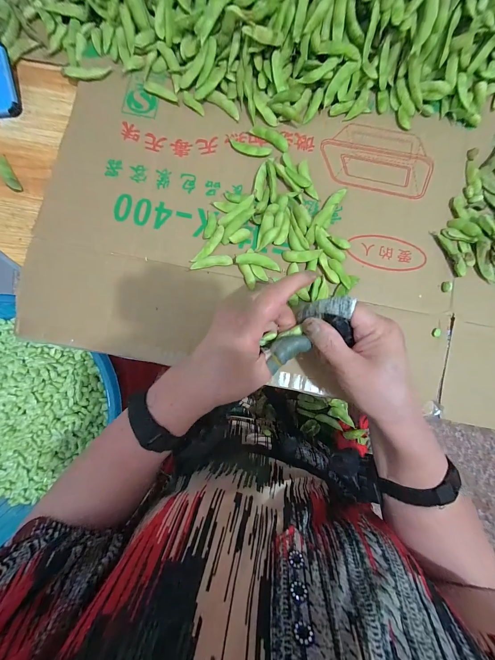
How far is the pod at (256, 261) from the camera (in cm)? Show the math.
Edge pixels: (235, 259), (279, 266)
Real span ≈ 5.2 cm
Span in pixels = √((279 - 235)² + (266 - 259)²) = 45 px
Focal length ≈ 260 px
Distance = focal length · real span / span in pixels = 260 · 5.2 / 45 = 30.0 cm
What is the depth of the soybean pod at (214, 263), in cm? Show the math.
Edge pixels: (191, 264), (233, 259)
Real span ≈ 4.9 cm
Span in pixels = √((233 - 191)² + (264 - 259)²) = 42 px
Distance = focal length · real span / span in pixels = 260 · 4.9 / 42 = 30.3 cm
